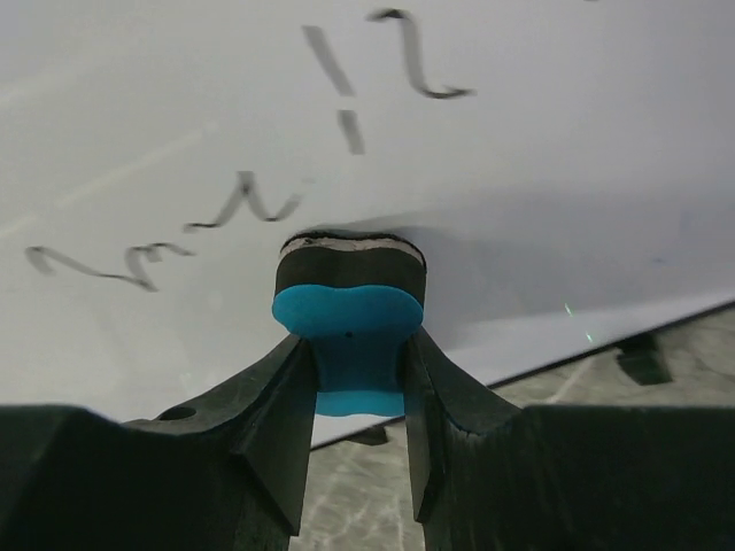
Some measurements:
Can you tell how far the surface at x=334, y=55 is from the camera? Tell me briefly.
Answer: Depth: 3.8 inches.
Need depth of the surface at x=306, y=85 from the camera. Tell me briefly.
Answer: 3.9 inches, roughly.
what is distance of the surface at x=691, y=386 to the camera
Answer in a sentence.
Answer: The depth is 7.9 inches.
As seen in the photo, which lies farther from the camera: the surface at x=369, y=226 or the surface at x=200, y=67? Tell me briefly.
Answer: Looks like the surface at x=369, y=226.
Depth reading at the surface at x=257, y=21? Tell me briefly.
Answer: 3.5 inches.
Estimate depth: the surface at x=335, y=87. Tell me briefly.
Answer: Somewhere near 4.0 inches.
